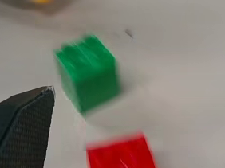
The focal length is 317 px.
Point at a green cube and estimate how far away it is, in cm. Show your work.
Position in the image: (87, 69)
Endpoints: (72, 43), (105, 102)
Apparent size = √((105 - 72)² + (102 - 43)²) = 68 px
Physical size ≈ 4.6 cm
Depth = focal length · physical size / apparent size = 317 · 4.6 / 68 = 21.4 cm
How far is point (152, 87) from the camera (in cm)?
22.3
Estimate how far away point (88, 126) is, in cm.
20.4
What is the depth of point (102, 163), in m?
0.15
